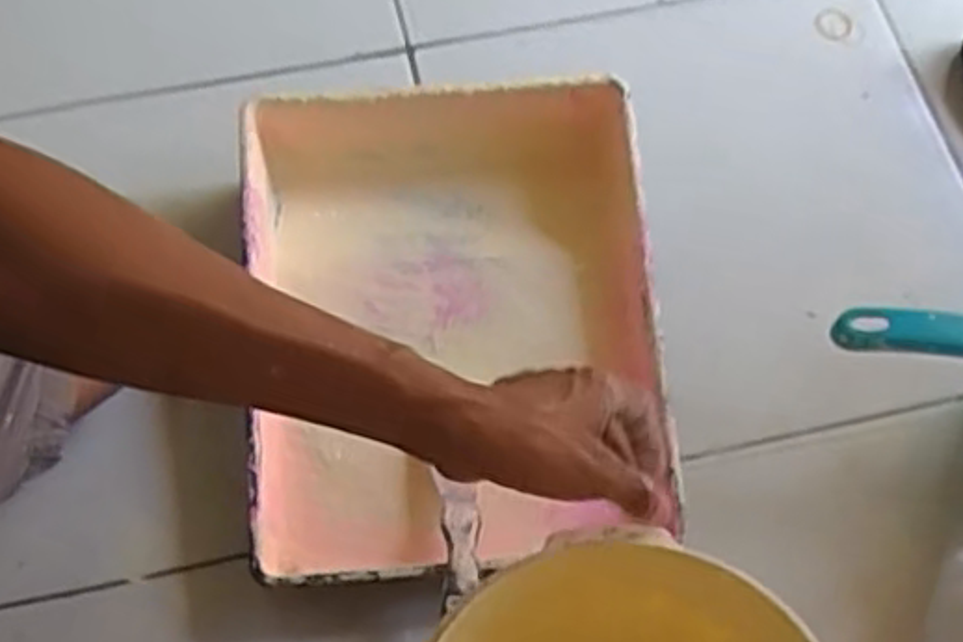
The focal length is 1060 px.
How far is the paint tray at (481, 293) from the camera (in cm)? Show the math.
Edge pixels: (421, 90), (421, 577)
Physical span ≈ 33.4 cm
Span in the image = 577 − 90 = 487 px
Distance from the camera = focal length × physical span / span in the image = 1060 × 33.4 / 487 = 72.7 cm
